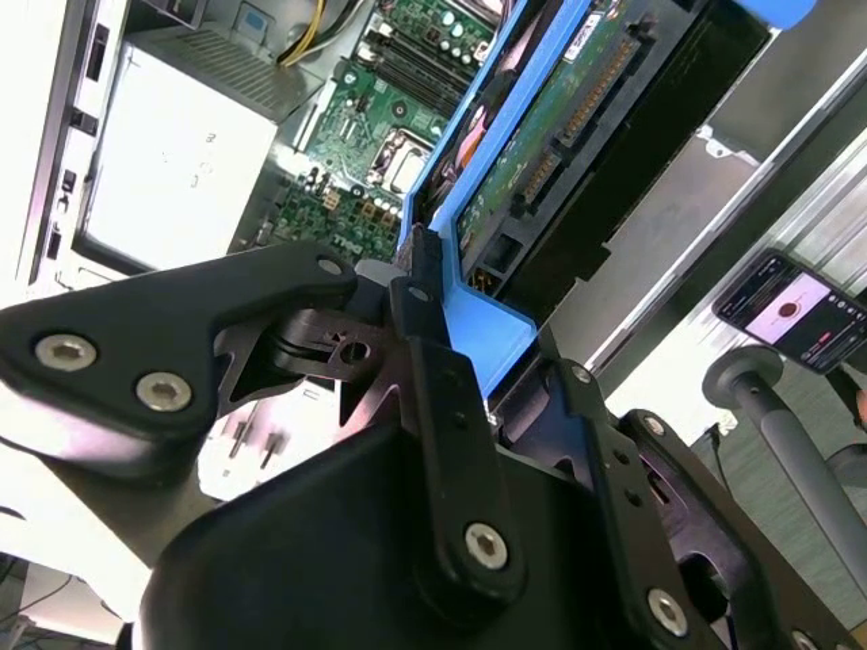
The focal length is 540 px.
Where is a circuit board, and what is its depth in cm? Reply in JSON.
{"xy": [369, 115], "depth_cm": 41.0}
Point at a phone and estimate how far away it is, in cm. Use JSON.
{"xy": [778, 301], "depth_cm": 50.1}
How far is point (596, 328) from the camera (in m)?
0.368
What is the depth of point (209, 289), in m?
0.086
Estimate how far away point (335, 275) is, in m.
0.105
